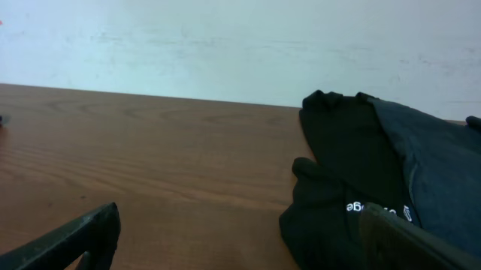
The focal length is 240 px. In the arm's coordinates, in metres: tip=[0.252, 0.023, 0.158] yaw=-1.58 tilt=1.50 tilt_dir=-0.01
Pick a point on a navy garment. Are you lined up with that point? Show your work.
Navy garment: at (436, 165)
Going straight down, the gripper lands: below the picture
Gap right in the picture ~ 0.238 m
Gap up in the picture ~ 0.173 m
Picture right, in the arm's axes = (cos(yaw), sin(yaw)) = (cos(-1.58), sin(-1.58)) = (-0.009, -1.000)
Picture up, in the arm's axes = (-sin(yaw), cos(yaw)) = (1.000, -0.009)
Move = gap right * picture right + gap up * picture up = 0.238 * (-0.009, -1.000) + 0.173 * (1.000, -0.009) = (0.171, -0.240) m
New position = tip + move = (0.252, 0.023) + (0.171, -0.240) = (0.423, -0.217) m
Distance to move = sqrt(0.171**2 + (-0.240)**2) = 0.295 m
Lined up (within 0.02 m)? 0.295 >= 0.02, so no
